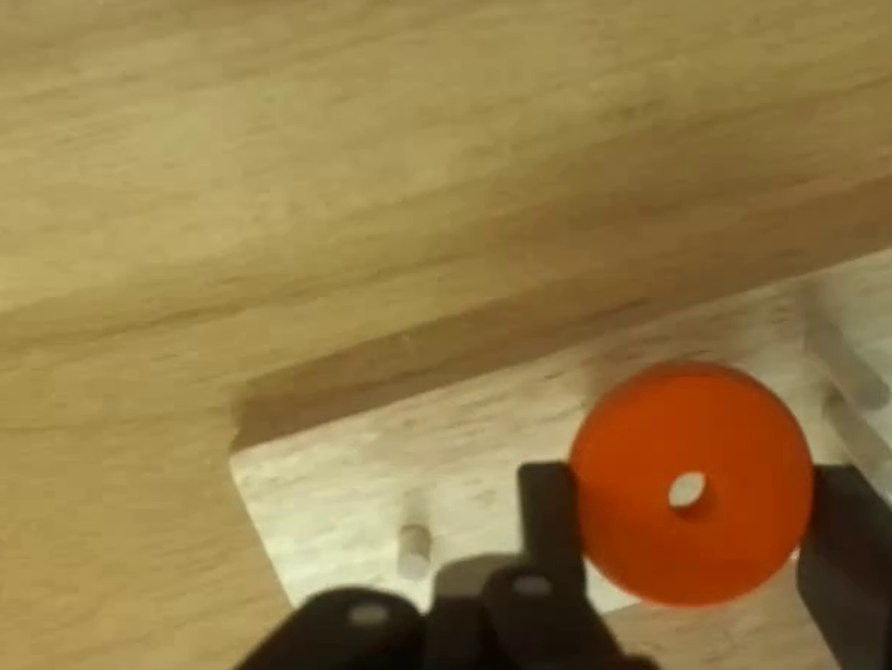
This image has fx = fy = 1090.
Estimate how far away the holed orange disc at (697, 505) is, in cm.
15.8
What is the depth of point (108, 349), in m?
0.202
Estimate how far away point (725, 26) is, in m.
0.182
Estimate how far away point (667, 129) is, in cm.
18.8
